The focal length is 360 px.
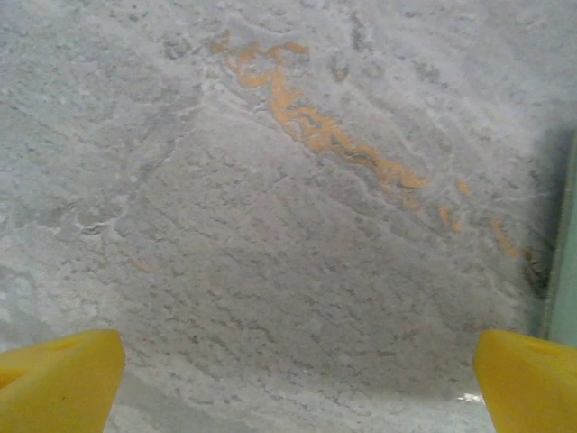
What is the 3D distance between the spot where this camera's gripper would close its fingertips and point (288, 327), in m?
0.013

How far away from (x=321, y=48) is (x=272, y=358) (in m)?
0.091

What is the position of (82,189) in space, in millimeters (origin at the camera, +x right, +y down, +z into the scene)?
(-65, -8, 108)

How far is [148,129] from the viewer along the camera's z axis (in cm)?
10.4

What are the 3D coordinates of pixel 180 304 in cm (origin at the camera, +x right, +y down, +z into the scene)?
(-3.4, 2.7, 10.8)

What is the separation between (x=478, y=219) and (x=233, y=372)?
85 mm

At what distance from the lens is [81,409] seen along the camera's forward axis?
78 millimetres

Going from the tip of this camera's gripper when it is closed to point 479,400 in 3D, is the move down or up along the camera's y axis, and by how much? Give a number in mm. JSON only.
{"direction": "down", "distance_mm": 19}

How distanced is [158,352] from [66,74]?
0.089 metres

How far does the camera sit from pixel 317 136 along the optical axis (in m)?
0.100

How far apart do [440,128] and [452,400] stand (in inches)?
3.10

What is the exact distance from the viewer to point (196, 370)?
110 mm

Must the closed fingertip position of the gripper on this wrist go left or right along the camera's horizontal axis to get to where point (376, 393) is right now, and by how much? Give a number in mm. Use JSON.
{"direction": "right", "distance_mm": 24}

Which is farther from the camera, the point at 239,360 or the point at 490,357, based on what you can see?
the point at 239,360

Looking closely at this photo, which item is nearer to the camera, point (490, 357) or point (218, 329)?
point (490, 357)

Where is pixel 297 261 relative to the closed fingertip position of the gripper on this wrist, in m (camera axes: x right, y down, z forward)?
(0.000, -0.022, 0.011)

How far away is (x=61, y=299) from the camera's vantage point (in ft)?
0.366

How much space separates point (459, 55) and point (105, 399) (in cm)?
12.8

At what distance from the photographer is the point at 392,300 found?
0.102 meters

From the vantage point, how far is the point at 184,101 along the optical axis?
10.3 cm

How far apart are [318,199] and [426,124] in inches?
1.43

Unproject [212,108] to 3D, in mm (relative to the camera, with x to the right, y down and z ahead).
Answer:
(-23, -31, 102)

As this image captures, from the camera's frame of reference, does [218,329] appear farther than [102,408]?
Yes

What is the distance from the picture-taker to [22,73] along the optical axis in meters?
0.106

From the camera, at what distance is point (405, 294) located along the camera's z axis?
0.334ft
